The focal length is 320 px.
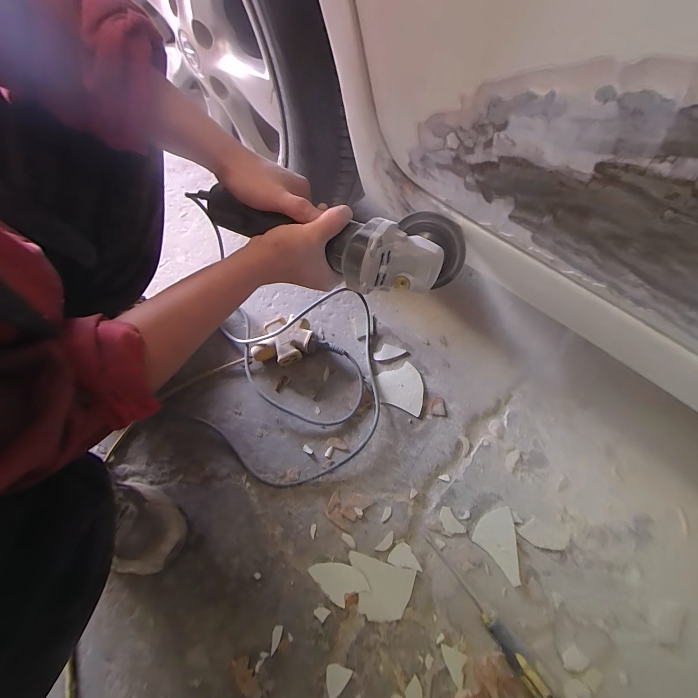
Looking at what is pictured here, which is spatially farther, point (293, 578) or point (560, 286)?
point (293, 578)

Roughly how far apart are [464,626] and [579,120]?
56.8cm

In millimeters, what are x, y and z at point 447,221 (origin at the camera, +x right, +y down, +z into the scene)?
(108, -140, 354)

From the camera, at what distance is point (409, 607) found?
0.448 m

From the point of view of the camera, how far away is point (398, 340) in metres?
0.620

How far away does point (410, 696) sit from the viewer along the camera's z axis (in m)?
0.412

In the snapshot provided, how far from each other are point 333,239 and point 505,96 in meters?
0.177

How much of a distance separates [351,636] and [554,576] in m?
0.294

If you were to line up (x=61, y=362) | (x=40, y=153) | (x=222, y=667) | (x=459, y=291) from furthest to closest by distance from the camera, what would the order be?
1. (x=459, y=291)
2. (x=222, y=667)
3. (x=40, y=153)
4. (x=61, y=362)

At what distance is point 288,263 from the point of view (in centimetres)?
33.3

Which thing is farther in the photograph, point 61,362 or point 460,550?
point 460,550

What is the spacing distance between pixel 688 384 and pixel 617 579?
0.330 m

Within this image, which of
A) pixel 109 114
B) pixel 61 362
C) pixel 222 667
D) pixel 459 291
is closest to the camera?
pixel 61 362

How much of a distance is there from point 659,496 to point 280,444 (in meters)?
0.597

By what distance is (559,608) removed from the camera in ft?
1.455

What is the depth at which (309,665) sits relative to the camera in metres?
0.426

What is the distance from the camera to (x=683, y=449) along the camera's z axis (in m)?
0.503

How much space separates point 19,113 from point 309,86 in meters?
0.299

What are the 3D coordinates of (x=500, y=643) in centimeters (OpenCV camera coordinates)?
(19.5, 37.8, 41.5)

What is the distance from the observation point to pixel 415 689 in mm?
414

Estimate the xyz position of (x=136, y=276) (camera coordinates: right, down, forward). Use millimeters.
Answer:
(-294, -100, 447)

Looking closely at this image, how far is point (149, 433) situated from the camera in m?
0.559

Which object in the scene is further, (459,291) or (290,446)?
(459,291)
